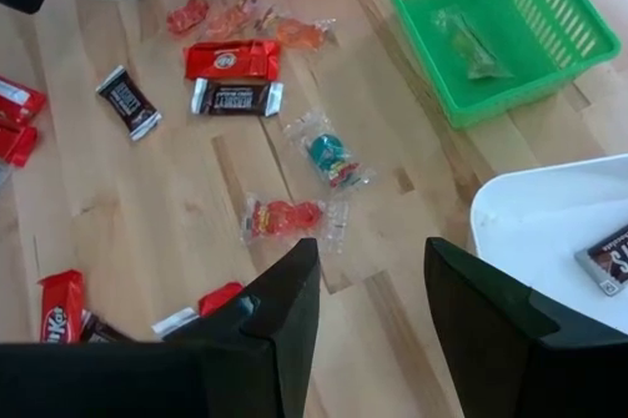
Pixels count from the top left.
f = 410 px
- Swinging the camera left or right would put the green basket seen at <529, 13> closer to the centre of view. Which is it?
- right
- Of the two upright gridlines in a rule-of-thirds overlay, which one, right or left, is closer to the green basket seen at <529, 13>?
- right
